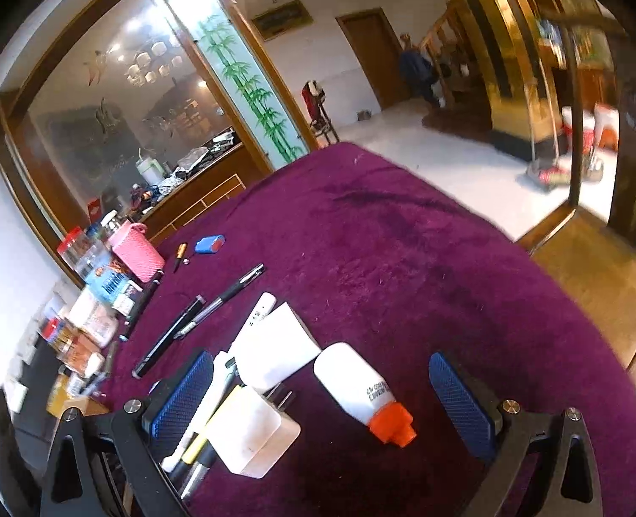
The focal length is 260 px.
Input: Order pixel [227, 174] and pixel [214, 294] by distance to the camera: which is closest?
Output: Pixel [214, 294]
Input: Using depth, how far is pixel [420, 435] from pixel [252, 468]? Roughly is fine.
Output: Around 10 centimeters
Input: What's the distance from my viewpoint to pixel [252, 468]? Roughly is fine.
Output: Around 11 centimeters
